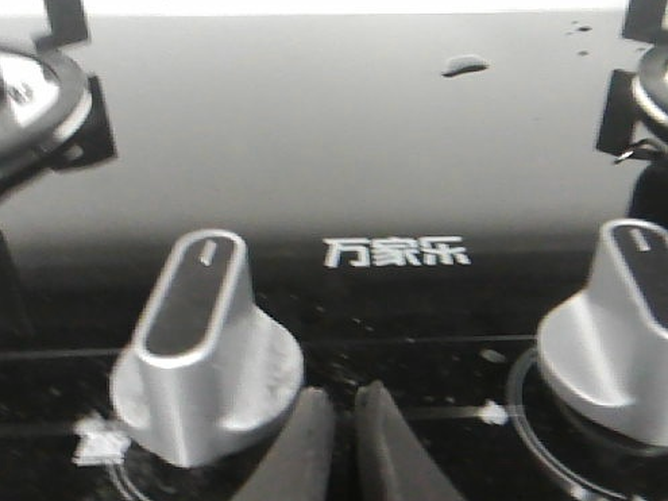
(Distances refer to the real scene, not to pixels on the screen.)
I'm wondering how far the spot at pixel x=151, y=408 is from the spot at pixel x=667, y=399. A rough figure will do. Tell me briefly. Answer: Straight line: 105 millimeters.
Does the gap between the lens and the spot at pixel x=97, y=355 exceed 80 millimeters? Answer: Yes.
how far apart the spot at pixel x=312, y=416 and the spot at pixel x=640, y=281
A rough figure will do. Tell me briefly. Answer: Best guess: 85 millimeters.
Estimate how far the spot at pixel x=397, y=338 lies from the spot at pixel x=97, y=355 in the physical scene. A rough figure will do. Tell me briefly. Answer: approx 86 millimeters
Which is closer to the camera if you compare the spot at pixel x=667, y=399 and the spot at pixel x=397, y=338? Answer in a sentence. Answer: The spot at pixel x=667, y=399 sits closer.
What's the depth of the spot at pixel x=312, y=416 in this frame? A rough figure will do. Tell me briefly. Answer: Approximately 95 millimeters.
The spot at pixel x=201, y=381 is how far from the camera? A rough figure will do. Tell me briefly. Answer: 132 millimeters.
